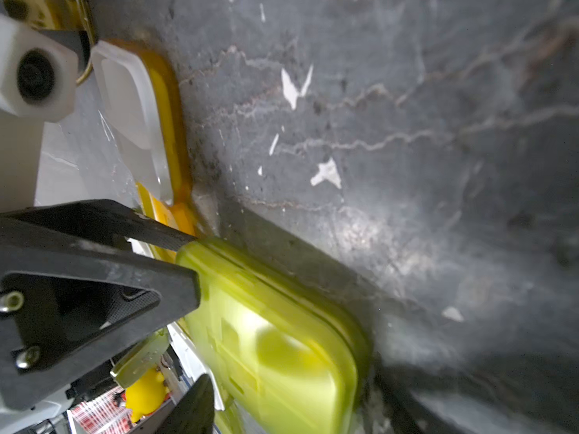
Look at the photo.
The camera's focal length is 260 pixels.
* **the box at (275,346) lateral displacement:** 6 mm left
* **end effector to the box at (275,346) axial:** 5 mm
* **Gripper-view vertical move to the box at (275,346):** up
